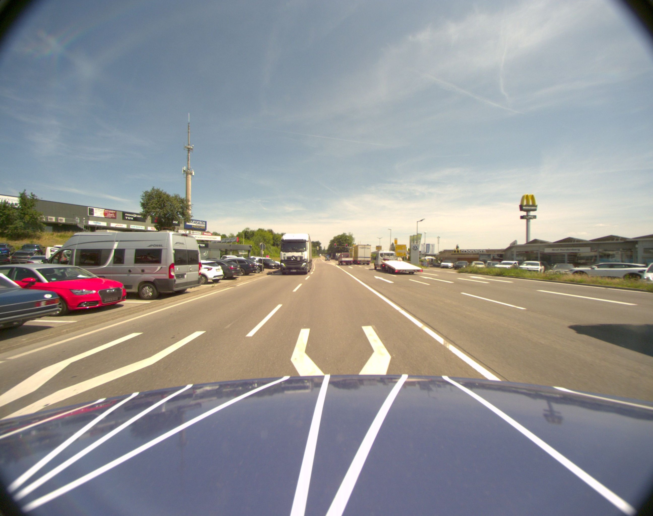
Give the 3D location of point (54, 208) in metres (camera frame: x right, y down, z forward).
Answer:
(-60.35, -11.49, 50.58)

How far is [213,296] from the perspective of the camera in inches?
406

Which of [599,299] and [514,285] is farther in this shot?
[514,285]

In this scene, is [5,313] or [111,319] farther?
[111,319]

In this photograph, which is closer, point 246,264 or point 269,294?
point 269,294

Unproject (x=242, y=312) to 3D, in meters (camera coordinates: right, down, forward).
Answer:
(-2.66, 1.62, 7.15)

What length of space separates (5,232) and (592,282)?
3012 inches

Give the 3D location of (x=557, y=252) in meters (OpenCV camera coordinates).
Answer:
(27.28, -0.91, 27.28)

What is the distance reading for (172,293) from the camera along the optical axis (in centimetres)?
880

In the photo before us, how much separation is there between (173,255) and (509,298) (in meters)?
13.0

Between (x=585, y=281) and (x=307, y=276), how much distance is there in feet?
56.1

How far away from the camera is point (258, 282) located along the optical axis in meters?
15.5

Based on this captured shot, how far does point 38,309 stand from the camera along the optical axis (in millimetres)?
4945

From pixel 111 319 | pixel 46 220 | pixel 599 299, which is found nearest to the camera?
pixel 111 319

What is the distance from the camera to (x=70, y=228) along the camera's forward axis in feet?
173

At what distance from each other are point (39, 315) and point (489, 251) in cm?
6000

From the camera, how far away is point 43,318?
16.5 ft

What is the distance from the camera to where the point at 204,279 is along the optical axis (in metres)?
13.7

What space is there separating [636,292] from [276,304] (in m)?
14.5

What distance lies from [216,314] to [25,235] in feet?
207

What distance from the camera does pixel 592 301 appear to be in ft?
25.8

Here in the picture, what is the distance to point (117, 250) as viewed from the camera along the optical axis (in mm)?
8792

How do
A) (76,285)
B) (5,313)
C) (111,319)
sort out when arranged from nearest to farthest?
(5,313), (111,319), (76,285)
